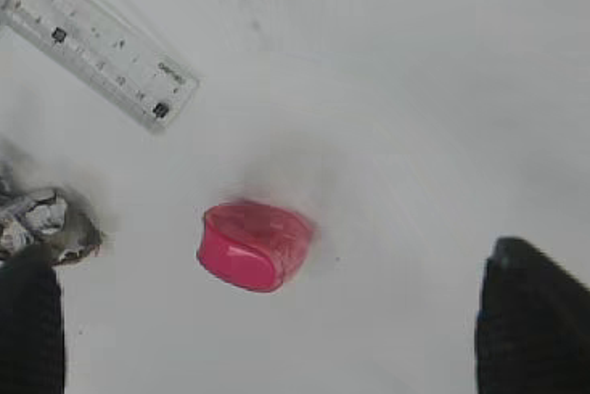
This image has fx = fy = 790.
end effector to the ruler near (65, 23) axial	7.8 in
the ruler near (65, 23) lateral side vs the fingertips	Left
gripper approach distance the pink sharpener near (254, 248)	5.2 in
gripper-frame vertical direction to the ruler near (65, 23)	Down
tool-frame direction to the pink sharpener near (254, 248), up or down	Down
